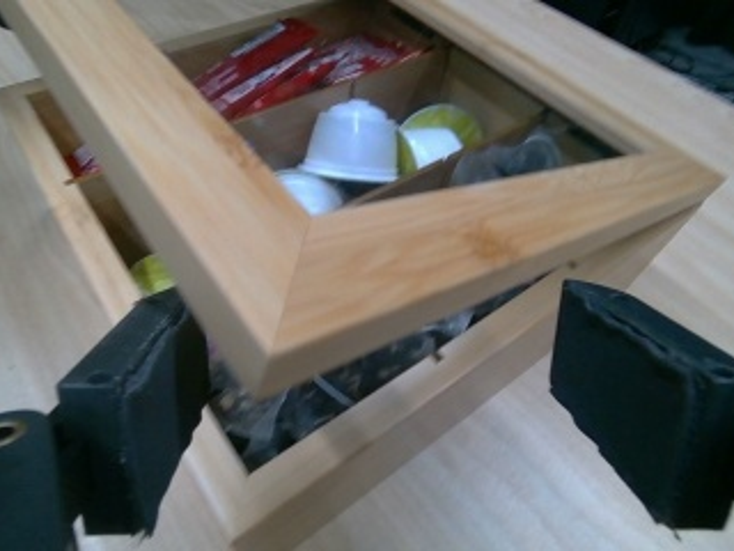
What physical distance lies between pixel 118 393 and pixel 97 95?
8.8 centimetres

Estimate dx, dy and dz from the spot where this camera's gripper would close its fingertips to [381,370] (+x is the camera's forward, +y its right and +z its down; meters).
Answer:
(0.048, 0.003, 0.024)

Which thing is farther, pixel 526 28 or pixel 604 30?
pixel 604 30

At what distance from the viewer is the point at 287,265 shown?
0.107 metres

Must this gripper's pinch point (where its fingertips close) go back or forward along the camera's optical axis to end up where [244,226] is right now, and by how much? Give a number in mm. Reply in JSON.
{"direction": "back", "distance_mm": 19}

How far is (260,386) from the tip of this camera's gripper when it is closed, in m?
0.033

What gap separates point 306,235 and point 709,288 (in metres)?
0.285

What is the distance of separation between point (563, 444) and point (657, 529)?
0.045 metres

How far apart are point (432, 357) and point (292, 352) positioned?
0.248 feet

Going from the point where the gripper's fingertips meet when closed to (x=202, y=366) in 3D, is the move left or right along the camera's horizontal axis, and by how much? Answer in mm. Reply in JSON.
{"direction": "left", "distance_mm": 32}

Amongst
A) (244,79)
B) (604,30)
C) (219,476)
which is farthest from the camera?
(604,30)

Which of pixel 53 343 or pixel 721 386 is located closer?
pixel 721 386

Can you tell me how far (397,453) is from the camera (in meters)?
0.183

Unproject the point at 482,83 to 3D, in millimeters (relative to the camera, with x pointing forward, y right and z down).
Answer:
(270, 62, -103)

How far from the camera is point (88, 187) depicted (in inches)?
7.59

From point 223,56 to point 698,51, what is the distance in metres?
2.111

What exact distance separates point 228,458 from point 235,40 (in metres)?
0.224

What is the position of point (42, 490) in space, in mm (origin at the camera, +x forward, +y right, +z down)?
(49, -34, 22)

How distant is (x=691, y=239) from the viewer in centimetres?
31.6

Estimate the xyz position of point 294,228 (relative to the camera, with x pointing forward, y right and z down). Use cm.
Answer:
(9.7, -1.4, -0.9)

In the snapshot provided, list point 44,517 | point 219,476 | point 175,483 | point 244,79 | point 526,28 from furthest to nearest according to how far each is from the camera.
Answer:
1. point 526,28
2. point 244,79
3. point 175,483
4. point 219,476
5. point 44,517

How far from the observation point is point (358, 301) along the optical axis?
105mm

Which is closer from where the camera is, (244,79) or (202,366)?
(202,366)

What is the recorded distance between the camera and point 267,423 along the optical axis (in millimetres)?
154

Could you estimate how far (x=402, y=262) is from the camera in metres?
0.118

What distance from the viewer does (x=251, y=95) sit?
248mm

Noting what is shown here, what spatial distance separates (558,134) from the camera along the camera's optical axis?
247mm
